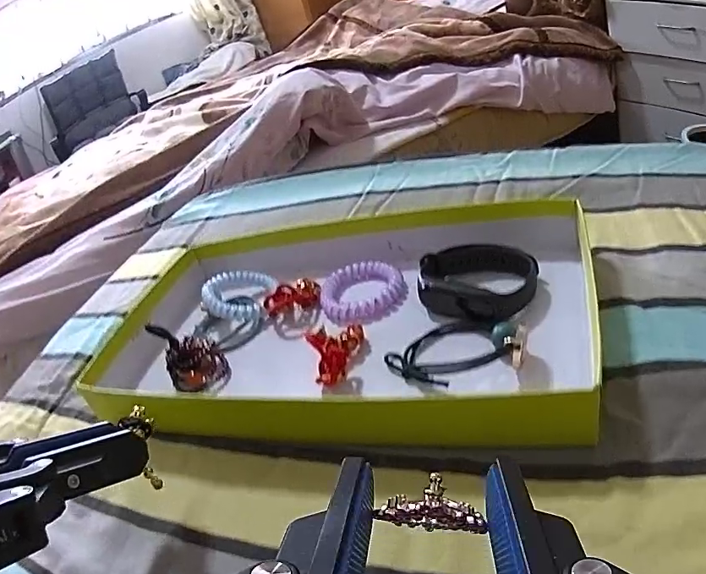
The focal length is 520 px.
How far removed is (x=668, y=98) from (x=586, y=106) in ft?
0.708

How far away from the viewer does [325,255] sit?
1.156ft

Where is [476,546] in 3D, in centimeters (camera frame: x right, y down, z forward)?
(4.3, 9.2, 16.5)

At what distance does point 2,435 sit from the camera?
1.023ft

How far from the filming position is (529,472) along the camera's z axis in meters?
0.184

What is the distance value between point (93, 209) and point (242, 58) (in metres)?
2.015

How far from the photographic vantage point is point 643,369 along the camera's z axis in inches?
7.98

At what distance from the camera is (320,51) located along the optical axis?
198.5 cm

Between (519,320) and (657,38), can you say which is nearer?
(519,320)

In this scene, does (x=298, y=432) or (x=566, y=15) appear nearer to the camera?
(x=298, y=432)

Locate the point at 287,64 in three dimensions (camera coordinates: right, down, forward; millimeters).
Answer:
(-275, -879, 1920)

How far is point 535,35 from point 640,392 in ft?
3.856

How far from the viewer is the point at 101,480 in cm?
17.1

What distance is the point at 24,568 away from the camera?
213mm

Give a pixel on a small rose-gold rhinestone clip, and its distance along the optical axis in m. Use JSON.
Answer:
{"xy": [434, 511], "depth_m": 0.123}

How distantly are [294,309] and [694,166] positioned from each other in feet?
1.043

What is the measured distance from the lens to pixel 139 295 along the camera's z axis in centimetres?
42.3

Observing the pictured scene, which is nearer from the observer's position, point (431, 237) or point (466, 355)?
point (466, 355)
